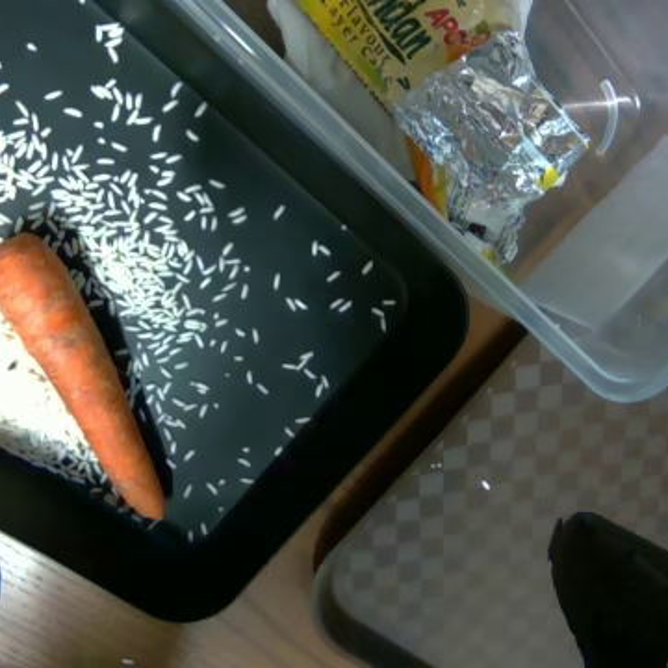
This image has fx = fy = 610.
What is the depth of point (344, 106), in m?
0.233
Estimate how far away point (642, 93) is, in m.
0.252
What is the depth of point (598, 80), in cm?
25.3
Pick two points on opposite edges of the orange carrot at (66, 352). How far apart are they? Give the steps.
True span ≈ 13.3 cm
Endpoints: (8, 240), (154, 519)
Span in pixels = √((154 - 8)² + (519 - 240)²) = 315 px
